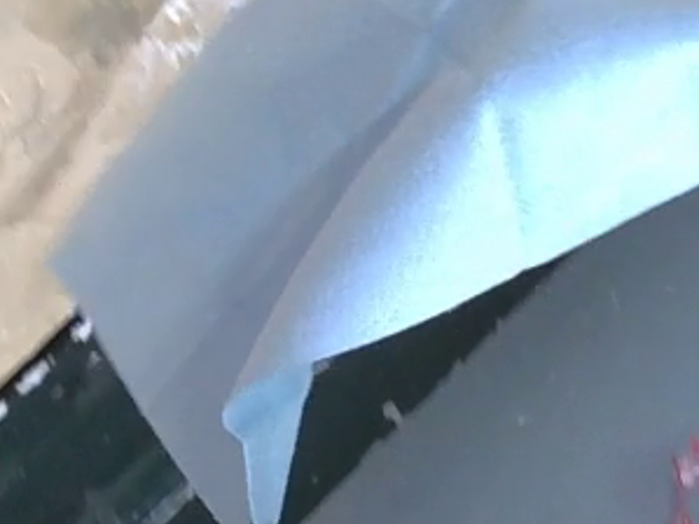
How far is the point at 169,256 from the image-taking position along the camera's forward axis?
0.516 ft

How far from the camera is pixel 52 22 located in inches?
8.98

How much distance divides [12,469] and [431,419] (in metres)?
0.145

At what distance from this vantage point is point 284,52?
181 millimetres

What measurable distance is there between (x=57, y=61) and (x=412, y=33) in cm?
10.4

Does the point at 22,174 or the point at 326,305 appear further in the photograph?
the point at 22,174

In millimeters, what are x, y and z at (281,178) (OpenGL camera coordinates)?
(-11, 13, -160)

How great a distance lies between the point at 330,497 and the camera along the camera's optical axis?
32.9 centimetres

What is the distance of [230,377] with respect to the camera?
0.143 m

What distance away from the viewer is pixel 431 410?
0.343 metres

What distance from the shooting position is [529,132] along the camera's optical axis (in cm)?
14.1

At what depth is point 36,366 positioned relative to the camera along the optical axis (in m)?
0.254

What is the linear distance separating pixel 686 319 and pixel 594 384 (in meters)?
0.052

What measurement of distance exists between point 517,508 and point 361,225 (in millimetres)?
285

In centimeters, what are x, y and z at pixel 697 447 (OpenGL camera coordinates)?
(16.0, -8.6, -45.9)

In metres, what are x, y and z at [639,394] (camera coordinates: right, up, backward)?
(0.119, -0.055, -0.415)

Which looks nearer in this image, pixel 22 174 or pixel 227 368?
pixel 227 368

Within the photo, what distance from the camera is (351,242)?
13.8 cm

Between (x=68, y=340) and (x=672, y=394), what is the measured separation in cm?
27.4

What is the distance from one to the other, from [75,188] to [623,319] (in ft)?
0.741
